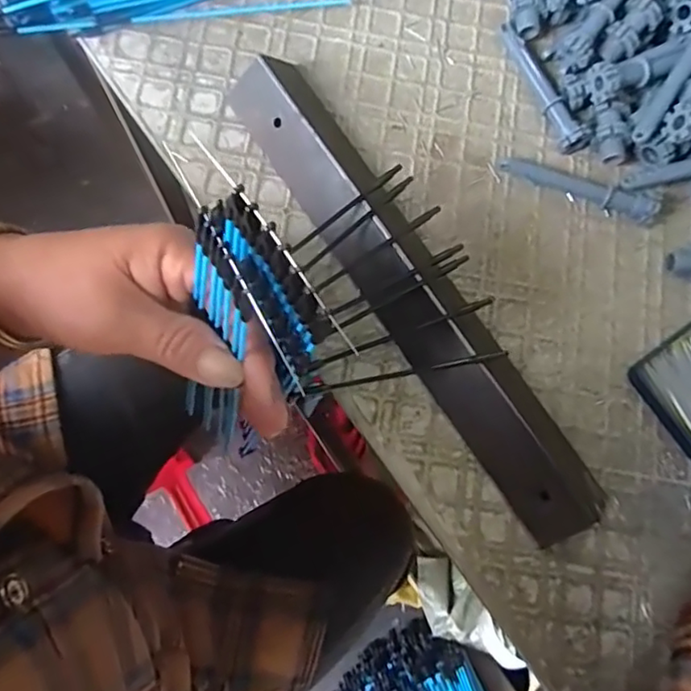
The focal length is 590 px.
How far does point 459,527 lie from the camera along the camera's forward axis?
0.318 m

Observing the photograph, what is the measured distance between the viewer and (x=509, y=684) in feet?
2.650

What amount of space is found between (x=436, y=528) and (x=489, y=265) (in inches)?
6.12

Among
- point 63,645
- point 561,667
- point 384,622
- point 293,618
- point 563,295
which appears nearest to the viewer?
point 63,645

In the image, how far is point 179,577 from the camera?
46.7 centimetres

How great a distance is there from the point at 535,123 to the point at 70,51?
1.118 metres

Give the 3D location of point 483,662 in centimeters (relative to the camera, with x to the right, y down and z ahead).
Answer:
(19.7, 45.1, 83.3)

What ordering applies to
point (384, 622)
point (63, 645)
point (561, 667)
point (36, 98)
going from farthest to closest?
point (36, 98)
point (384, 622)
point (561, 667)
point (63, 645)

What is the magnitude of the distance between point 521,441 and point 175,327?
18.9 centimetres

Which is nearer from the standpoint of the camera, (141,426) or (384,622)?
(141,426)

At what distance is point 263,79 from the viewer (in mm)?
343

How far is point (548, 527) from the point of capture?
31.3 centimetres

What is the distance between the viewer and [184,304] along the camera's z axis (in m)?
0.250

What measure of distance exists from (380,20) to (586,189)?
0.564 ft

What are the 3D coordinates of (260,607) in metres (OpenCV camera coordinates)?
(-0.072, 0.222, 0.495)

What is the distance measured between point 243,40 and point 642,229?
0.277 m

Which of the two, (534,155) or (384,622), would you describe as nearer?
(534,155)

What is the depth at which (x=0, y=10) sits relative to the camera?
1.081ft

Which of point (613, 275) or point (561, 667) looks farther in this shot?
point (613, 275)

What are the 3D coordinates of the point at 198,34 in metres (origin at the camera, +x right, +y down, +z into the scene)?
(-0.092, -0.195, 0.367)

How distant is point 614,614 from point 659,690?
2.56 inches

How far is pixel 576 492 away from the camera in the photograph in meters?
0.304

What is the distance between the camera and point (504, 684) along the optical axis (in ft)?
2.655
